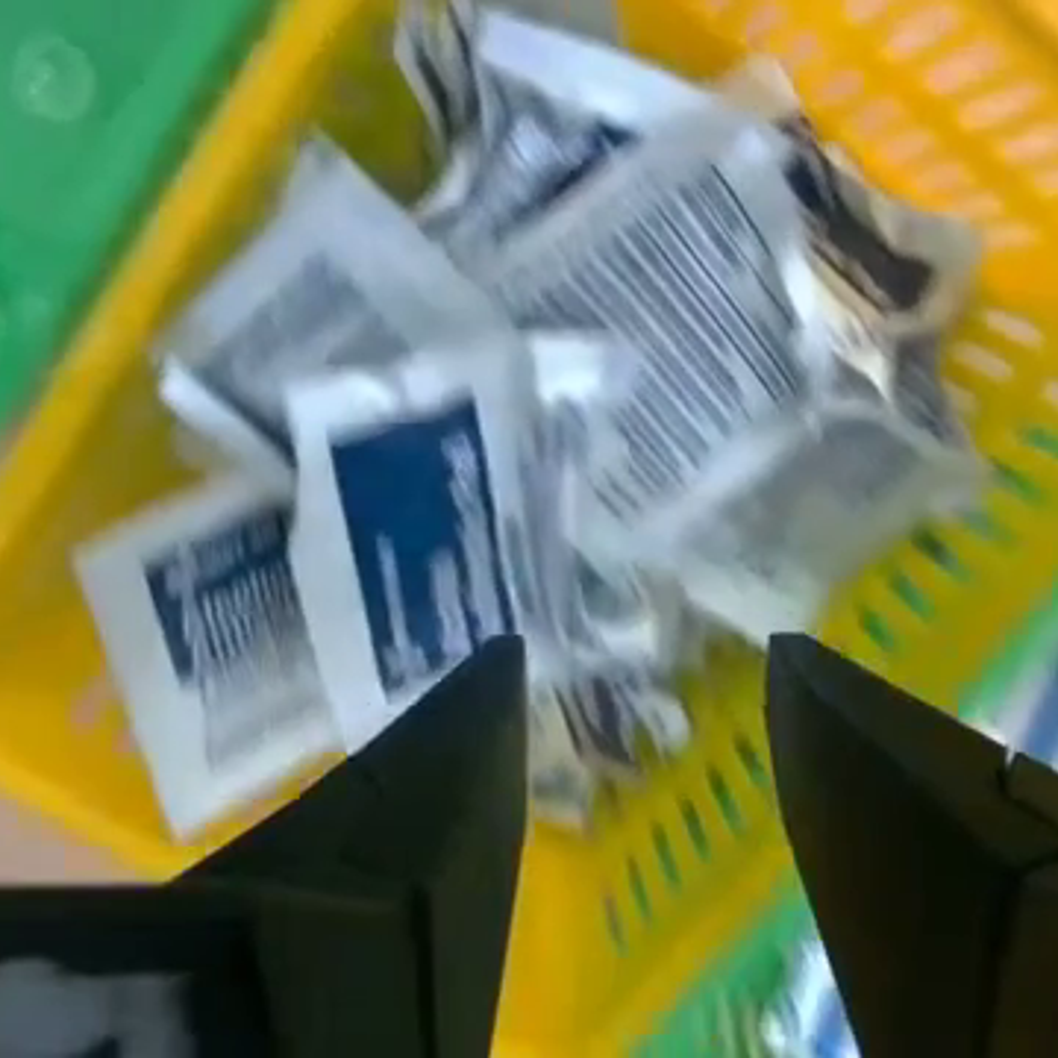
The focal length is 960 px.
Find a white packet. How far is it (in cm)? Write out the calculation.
Location: (186, 577)
Endpoints: (118, 686), (307, 623)
Size in the image = sqrt((307 - 118)**2 + (686 - 623)**2) = 199 px
Real size ~ 2.5 cm
Depth = focal length * real size / size in the image = 960 * 2.5 / 199 = 12.1 cm
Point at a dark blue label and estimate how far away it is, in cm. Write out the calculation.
Location: (409, 468)
Endpoints: (357, 562), (495, 531)
Size in the image = sqrt((495 - 357)**2 + (562 - 531)**2) = 141 px
Real size ~ 1.7 cm
Depth = focal length * real size / size in the image = 960 * 1.7 / 141 = 11.6 cm
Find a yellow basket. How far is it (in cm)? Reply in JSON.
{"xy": [997, 104], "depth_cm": 12.1}
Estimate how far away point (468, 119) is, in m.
0.105
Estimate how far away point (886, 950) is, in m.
0.077
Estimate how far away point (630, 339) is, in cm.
11.5
